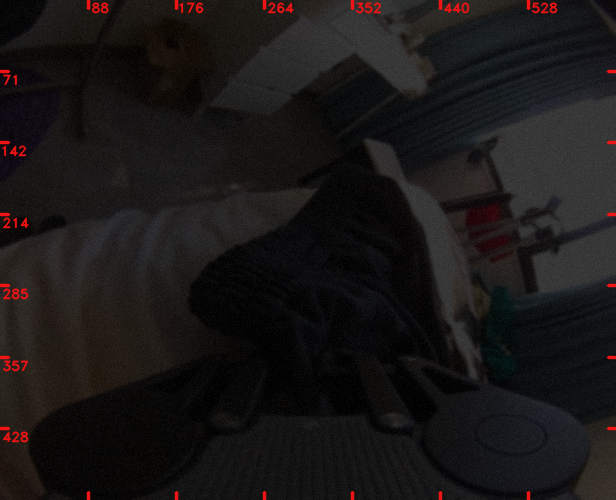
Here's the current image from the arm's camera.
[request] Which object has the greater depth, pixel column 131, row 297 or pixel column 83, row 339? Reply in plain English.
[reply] That's pixel column 131, row 297.
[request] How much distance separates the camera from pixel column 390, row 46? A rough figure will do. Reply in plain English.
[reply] Somewhere near 36 inches.
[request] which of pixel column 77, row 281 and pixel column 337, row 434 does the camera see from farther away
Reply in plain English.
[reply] Pixel column 77, row 281 is further.
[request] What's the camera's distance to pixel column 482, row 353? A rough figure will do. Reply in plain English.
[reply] The camera is 56 inches from pixel column 482, row 353.
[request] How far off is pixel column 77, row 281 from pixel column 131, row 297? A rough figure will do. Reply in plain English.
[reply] The distance is about 2 inches.
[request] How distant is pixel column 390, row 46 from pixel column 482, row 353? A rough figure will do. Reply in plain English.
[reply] It comes to 66 inches.
